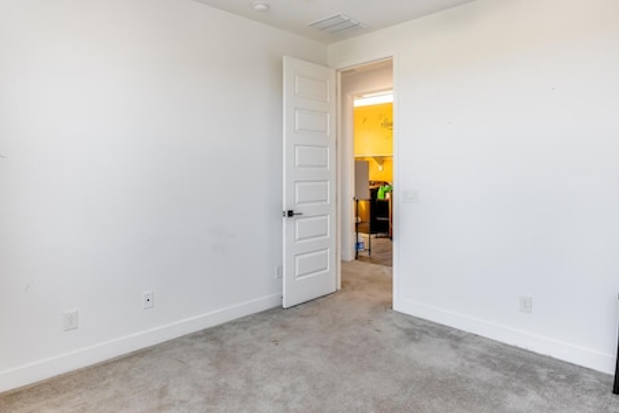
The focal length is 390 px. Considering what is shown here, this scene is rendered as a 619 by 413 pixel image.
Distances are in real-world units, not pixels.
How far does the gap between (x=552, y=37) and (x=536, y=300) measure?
195 centimetres

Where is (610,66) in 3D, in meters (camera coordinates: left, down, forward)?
(-2.02, -0.95, 2.59)

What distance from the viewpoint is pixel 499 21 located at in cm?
305

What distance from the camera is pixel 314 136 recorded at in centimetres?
404

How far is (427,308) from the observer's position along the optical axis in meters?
3.67

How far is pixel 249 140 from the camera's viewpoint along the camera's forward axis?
368 centimetres

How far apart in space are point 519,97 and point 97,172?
3.22 m

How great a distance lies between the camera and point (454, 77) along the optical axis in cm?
335

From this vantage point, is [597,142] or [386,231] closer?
[597,142]

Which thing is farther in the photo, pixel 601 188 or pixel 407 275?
pixel 407 275

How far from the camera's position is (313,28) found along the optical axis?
3.79m

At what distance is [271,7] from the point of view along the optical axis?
329cm

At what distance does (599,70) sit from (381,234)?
5241 millimetres

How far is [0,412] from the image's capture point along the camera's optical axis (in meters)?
2.25

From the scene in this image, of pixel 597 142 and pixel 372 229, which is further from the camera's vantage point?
pixel 372 229

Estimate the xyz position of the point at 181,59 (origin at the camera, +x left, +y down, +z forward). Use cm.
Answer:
(107, -122, 314)

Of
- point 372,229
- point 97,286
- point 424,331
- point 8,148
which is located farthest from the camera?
point 372,229

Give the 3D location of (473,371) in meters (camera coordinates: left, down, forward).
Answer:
(-1.10, 1.10, 2.74)

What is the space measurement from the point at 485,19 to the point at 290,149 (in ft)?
6.62

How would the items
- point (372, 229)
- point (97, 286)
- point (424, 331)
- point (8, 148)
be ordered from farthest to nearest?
point (372, 229) > point (424, 331) > point (97, 286) > point (8, 148)

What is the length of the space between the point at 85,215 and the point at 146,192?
46cm

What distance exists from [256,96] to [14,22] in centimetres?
190

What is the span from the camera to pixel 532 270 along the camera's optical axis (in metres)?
3.03
